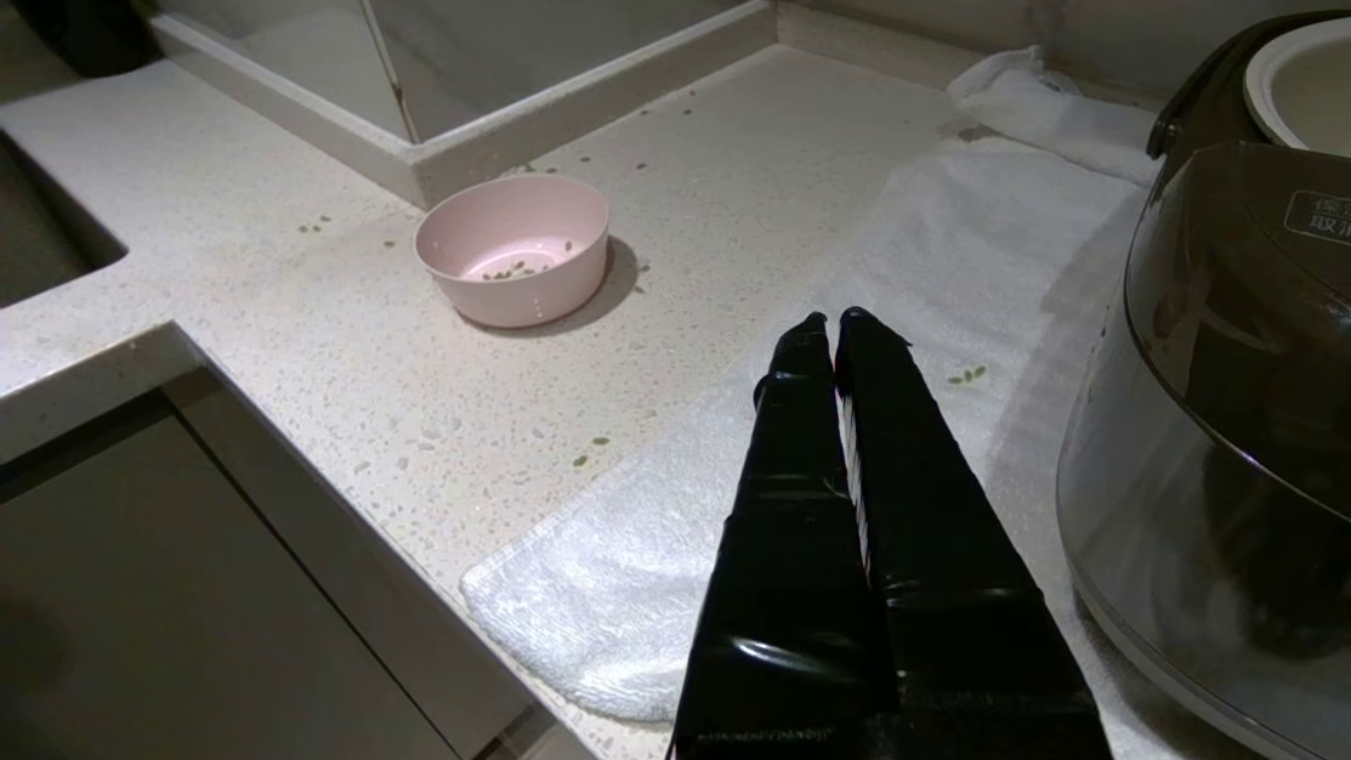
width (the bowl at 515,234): 5 in
